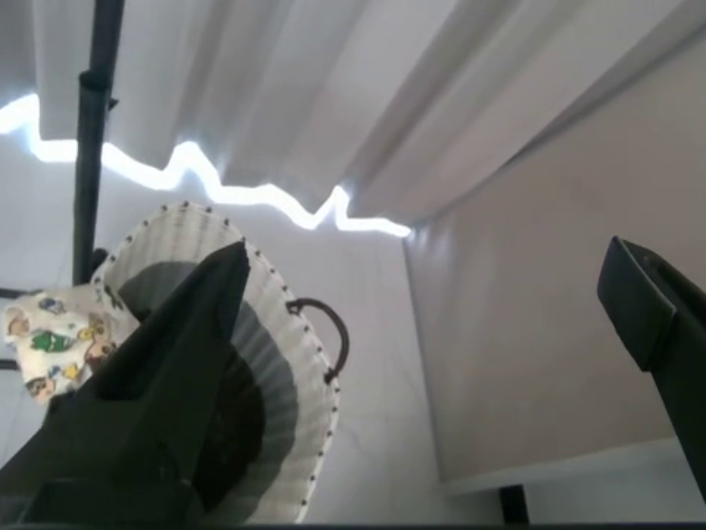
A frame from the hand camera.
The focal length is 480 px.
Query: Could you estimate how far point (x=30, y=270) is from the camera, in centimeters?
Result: 102.0 cm
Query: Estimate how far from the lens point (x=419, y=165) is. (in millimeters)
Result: 1251 mm
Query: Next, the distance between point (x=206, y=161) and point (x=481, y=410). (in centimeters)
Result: 94.2 cm
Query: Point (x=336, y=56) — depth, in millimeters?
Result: 956 mm
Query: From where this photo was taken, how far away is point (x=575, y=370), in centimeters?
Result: 98.9 cm
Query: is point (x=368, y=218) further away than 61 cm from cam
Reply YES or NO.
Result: YES
